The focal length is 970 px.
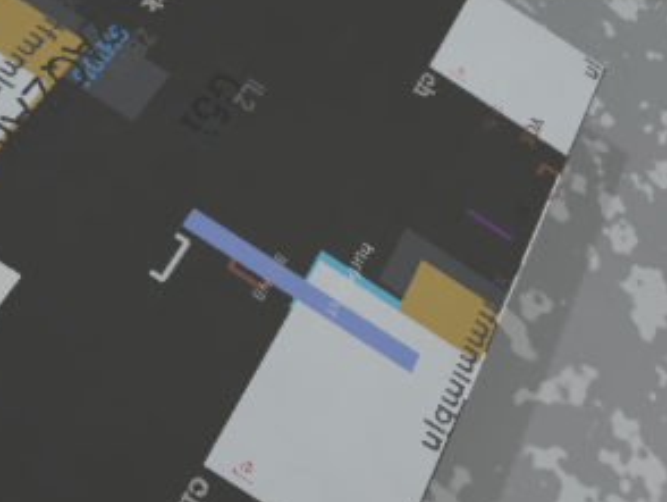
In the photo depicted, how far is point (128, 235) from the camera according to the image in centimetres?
17.6

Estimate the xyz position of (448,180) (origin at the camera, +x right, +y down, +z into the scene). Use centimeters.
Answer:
(2.4, -1.5, 20.9)

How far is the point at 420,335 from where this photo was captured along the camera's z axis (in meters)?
0.191

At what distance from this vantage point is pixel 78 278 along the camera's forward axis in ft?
0.557

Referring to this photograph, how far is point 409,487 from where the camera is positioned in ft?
0.581

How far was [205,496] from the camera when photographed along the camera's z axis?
0.163 m

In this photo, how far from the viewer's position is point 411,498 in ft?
0.579

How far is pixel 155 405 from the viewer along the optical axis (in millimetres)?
166

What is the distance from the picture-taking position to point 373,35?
0.218 metres

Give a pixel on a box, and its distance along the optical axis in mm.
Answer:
[103, 264], 172 mm

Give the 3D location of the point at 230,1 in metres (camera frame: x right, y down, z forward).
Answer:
(-0.022, -0.054, 0.207)
